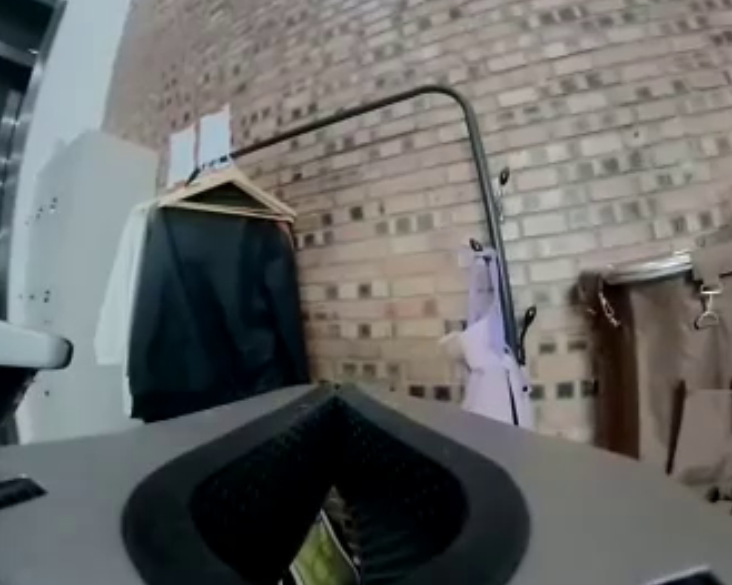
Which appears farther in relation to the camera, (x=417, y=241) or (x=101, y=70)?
(x=101, y=70)

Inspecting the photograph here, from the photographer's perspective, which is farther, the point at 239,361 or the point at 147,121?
the point at 147,121

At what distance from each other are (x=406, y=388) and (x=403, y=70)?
1.028 m

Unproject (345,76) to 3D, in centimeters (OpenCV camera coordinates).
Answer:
(-6.6, -78.0, 105.6)

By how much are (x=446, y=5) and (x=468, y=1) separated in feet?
0.263

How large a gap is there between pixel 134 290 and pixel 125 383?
26.1 centimetres

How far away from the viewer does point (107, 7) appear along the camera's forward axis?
176.3 cm

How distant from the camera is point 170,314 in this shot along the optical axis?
0.854 metres

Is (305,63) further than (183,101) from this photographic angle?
No

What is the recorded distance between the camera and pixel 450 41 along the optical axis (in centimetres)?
89.1

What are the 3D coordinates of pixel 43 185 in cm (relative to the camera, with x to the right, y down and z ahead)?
(-191.1, -52.4, 142.5)

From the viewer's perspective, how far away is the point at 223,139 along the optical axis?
1329mm

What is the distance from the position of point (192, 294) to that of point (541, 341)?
964mm

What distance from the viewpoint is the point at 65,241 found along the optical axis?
1205 millimetres

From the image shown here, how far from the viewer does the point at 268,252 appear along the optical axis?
3.527 ft

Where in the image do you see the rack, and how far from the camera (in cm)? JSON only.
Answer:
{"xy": [388, 101], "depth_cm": 77.9}

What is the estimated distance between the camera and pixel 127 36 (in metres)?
1.862

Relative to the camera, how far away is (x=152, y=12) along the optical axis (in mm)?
1715
